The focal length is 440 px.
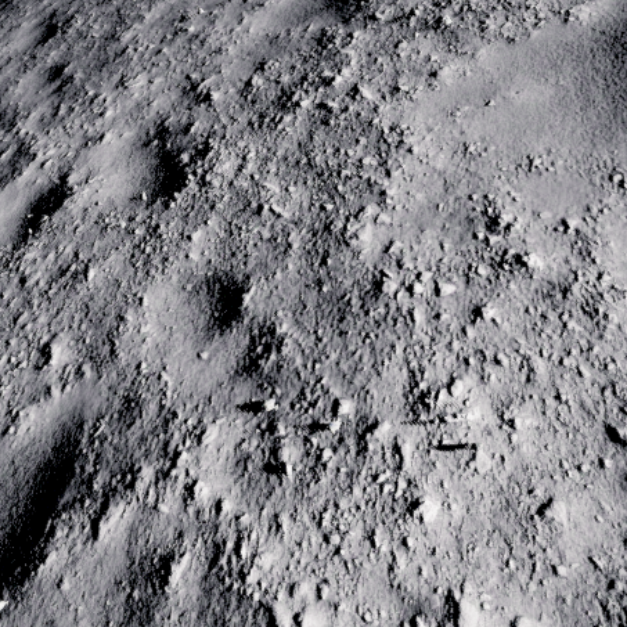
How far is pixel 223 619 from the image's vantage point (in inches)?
64.4

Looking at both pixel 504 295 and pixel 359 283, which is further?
pixel 359 283

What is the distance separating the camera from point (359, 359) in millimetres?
2028

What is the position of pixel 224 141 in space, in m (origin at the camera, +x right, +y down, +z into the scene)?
(-0.61, -1.22, 3.32)

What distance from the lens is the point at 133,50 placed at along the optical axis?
467 cm

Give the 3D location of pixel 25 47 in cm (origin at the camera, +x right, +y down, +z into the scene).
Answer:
(-341, -316, 587)

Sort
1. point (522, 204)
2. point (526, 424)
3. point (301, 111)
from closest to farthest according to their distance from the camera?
point (526, 424)
point (522, 204)
point (301, 111)

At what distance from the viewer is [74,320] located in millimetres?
2777

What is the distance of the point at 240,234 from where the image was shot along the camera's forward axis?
8.97 ft

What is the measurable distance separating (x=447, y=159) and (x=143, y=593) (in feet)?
8.44

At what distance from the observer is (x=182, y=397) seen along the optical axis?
2.22m

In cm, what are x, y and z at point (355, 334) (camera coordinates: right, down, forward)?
(21, 10, 210)

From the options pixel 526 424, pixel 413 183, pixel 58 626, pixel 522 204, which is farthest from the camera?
pixel 413 183

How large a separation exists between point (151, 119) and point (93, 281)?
1.63 m

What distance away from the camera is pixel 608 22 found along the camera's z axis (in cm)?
271

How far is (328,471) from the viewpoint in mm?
1802

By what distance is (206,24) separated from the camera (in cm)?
447

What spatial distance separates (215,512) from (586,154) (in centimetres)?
251

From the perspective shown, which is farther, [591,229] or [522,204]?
[522,204]

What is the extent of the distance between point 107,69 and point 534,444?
16.4 feet

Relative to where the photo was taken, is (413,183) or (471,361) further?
(413,183)

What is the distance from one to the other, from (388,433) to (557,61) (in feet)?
8.19

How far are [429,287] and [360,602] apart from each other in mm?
1369
